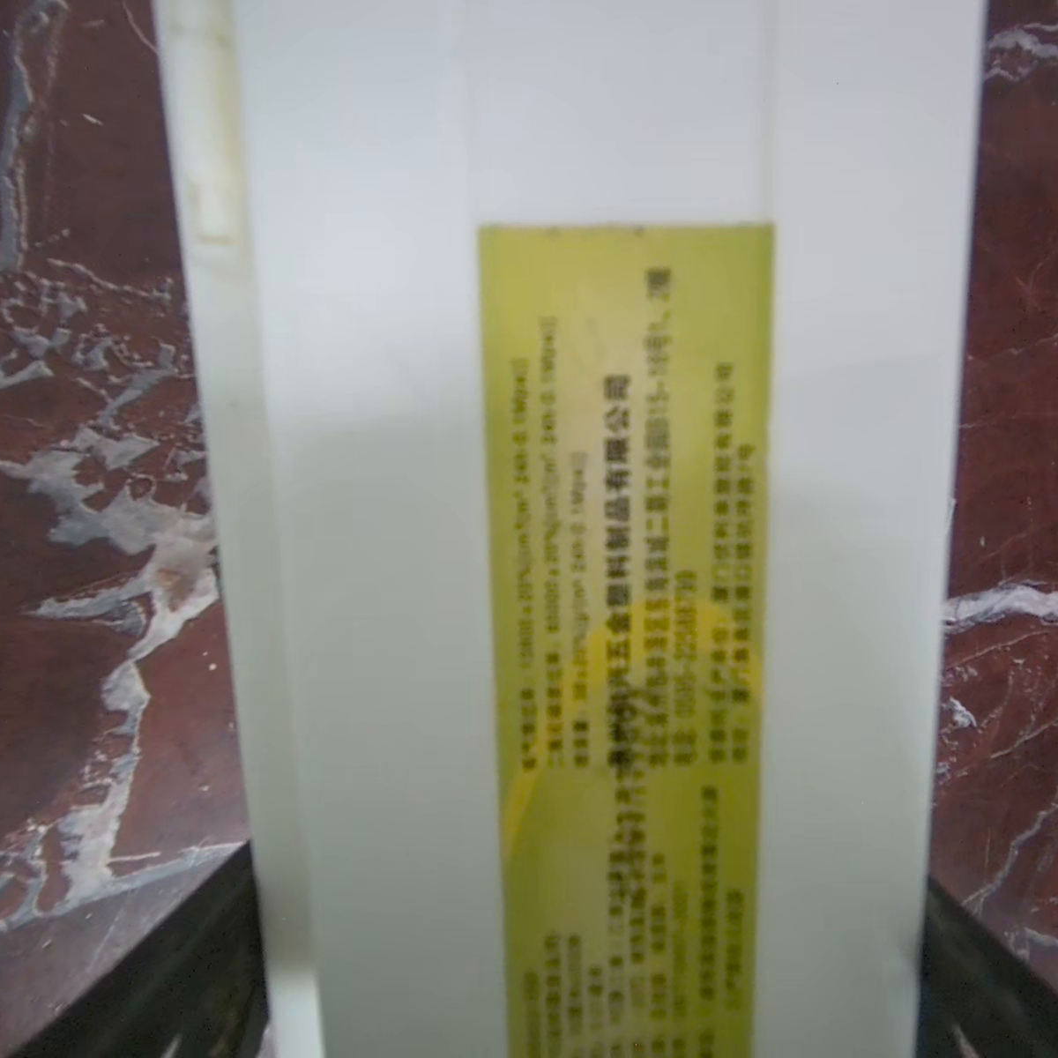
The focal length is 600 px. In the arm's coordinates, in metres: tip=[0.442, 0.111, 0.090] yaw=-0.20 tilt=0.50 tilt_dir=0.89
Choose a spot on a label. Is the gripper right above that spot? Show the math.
Label: pixel (624, 596)
Where the gripper would land: (568, 859)
Offset right in the image ≈ -0.002 m
Offset up in the image ≈ 0.044 m
Image right, in the arm's axes = (cos(yaw), sin(yaw)) = (cos(-0.20), sin(-0.20)) = (0.980, -0.199)
Image up, in the arm's axes = (-sin(yaw), cos(yaw)) = (0.199, 0.980)
Move = offset right × image right + offset up × image up = -0.002 × (0.980, -0.199) + 0.044 × (0.199, 0.980) = (0.007, 0.044) m
Goal = tip + move = (0.442, 0.111) + (0.007, 0.044) = (0.449, 0.155) m
Distance to move = √(0.007² + 0.044²) = 0.045 m
Lined up (within 0.02 m)? 0.045 ≥ 0.02, so no
